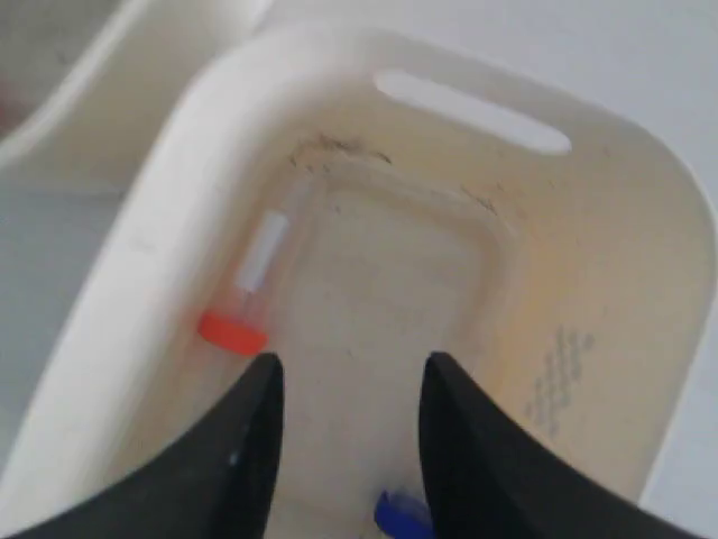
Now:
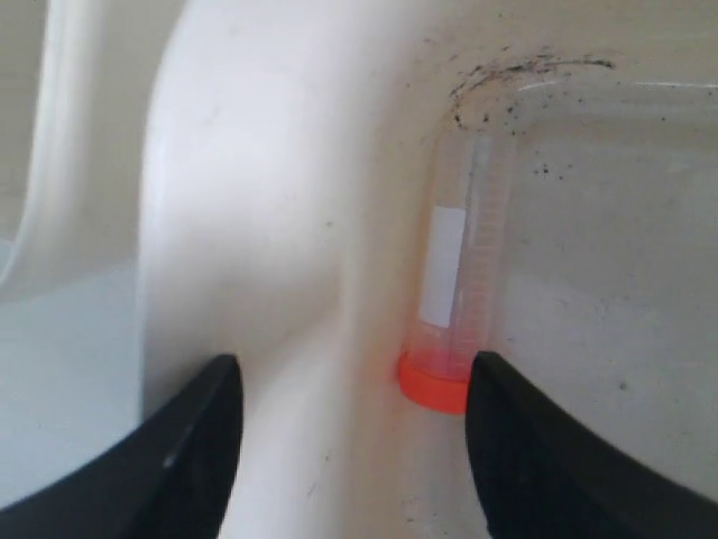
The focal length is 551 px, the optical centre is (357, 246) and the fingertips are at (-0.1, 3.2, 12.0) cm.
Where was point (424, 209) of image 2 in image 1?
[257, 210]
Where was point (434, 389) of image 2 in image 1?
[234, 331]
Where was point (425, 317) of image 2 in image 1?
[238, 282]
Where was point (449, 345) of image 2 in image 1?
[248, 306]
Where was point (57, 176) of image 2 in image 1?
out of view
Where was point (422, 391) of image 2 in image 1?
[223, 333]
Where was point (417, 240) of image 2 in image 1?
[248, 229]
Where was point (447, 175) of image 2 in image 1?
[279, 193]
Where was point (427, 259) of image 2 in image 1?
[252, 242]
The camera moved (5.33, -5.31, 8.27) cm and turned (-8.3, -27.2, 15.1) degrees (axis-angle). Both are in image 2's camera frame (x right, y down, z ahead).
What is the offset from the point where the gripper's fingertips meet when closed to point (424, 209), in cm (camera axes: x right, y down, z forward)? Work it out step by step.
In image 1: (257, 210)
Lens distortion: small
Corrected for the turn = (257, 210) rotated by (8.3, 27.2, -15.1) degrees = (505, 119)
Disparity in y = 119 − 209 = -90 px
Pixels from centre = 119 − 246 = -127 px
Depth = (focal length × move down − pixels from centre × move ahead) ÷ disparity = (551 × (-5.31) − (-127) × 8.27) ÷ (-90) = (-2925.81 − (-1050.29)) ÷ (-90) = -1875.52 ÷ (-90) = 20.8 cm
Right of the camera = (x − centre x) × depth ÷ focal length = (424 − 357) × 20.8 ÷ 551 = 2.5 cm
Down from the camera = (y − centre y) × depth ÷ focal length = (209 − 246) × 20.8 ÷ 551 = -1.4 cm
Offset = (right, down, depth) − fingertips = (2.5, -1.4, 20.8) − (-0.1, 3.2, 12.0) = (2.6, -4.6, 8.8) cm
Is that point where the fingertips would close? no
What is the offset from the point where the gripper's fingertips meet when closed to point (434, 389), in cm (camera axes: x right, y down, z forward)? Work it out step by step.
In image 1: (234, 331)
Lens distortion: small
Corrected for the turn = (234, 331) rotated by (8.3, 27.2, -15.1) degrees = (514, 245)
Disparity in y = 245 − 389 = -144 px
Pixels from centre = 245 − 246 = -1 px
Depth = (focal length × move down − pixels from centre × move ahead) ÷ disparity = (551 × (-5.31) − (-1) × 8.27) ÷ (-144) = (-2925.81 − (-8.27)) ÷ (-144) = -2917.54 ÷ (-144) = 20.3 cm
Right of the camera = (x − centre x) × depth ÷ focal length = (434 − 357) × 20.3 ÷ 551 = 2.8 cm
Down from the camera = (y − centre y) × depth ÷ focal length = (389 − 246) × 20.3 ÷ 551 = 5.3 cm
Offset = (right, down, depth) − fingertips = (2.8, 5.3, 20.3) − (-0.1, 3.2, 12.0) = (2.9, 2.1, 8.3) cm
Is that point where the fingertips would close? no
